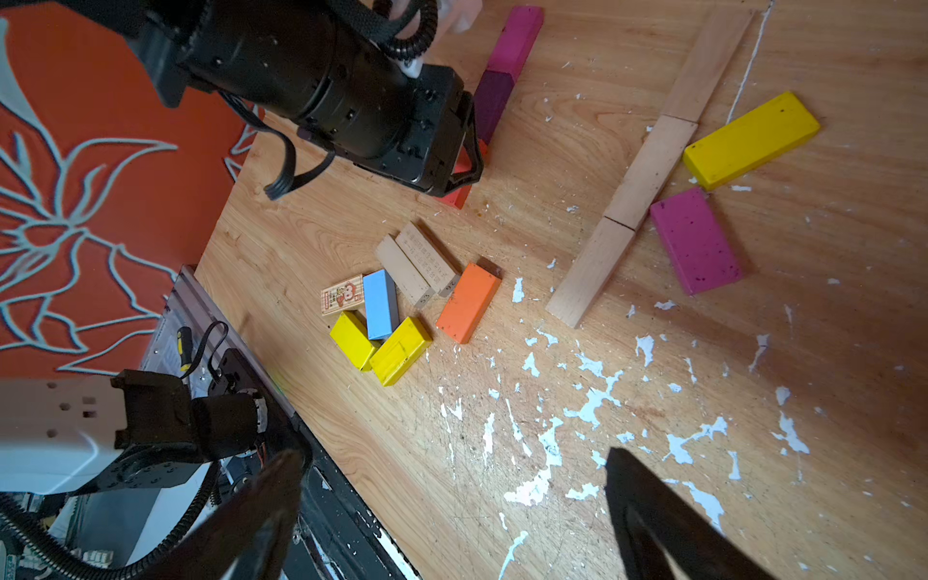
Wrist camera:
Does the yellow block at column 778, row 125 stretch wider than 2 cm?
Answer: Yes
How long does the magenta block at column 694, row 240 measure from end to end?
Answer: 6.0 cm
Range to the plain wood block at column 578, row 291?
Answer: 23.4 cm
